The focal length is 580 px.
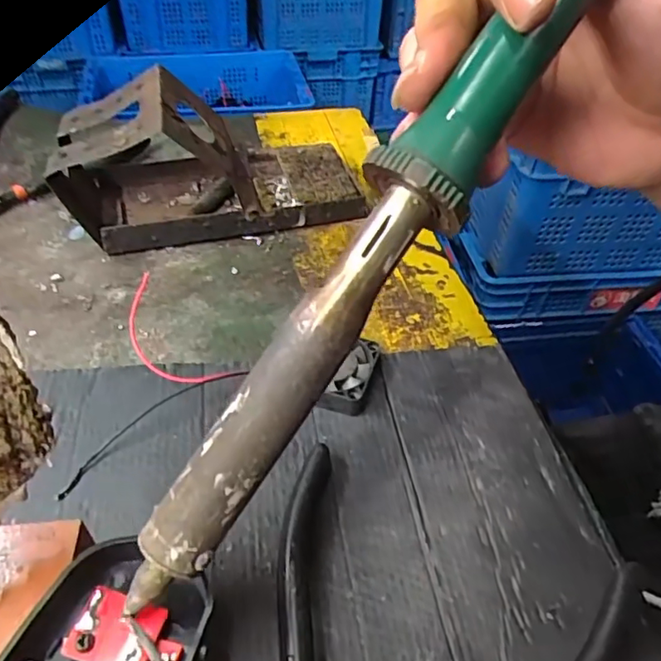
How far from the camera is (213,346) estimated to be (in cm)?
29.0

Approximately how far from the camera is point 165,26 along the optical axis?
1612 mm

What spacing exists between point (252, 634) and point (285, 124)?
0.39 metres

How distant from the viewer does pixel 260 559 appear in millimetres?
209

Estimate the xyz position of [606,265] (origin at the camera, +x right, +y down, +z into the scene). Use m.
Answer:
(0.494, -0.117, 1.034)

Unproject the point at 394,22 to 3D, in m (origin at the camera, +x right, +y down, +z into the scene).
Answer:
(0.193, -0.940, 1.760)

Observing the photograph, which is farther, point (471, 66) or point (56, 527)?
point (56, 527)

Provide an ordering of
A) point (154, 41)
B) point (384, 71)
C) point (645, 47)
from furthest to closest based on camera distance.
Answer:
point (384, 71) > point (154, 41) > point (645, 47)

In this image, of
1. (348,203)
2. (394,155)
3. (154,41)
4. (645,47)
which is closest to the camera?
(394,155)

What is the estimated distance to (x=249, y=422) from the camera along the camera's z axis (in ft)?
0.50

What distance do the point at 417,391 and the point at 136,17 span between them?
166.6cm

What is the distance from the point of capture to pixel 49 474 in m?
0.23

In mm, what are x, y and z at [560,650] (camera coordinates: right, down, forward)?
(76, 106, 191)

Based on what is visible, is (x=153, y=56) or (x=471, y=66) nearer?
(x=471, y=66)

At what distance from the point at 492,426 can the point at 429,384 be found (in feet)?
0.11

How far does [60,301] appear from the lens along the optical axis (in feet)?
1.02

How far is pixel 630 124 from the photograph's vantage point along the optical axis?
200 mm

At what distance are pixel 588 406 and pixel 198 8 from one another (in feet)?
4.75

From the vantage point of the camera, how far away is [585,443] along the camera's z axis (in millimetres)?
474

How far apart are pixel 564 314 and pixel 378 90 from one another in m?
1.10

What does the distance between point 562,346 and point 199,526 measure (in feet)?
3.24

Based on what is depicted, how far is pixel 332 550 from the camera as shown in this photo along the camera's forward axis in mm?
214

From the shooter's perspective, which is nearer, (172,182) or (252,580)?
(252,580)
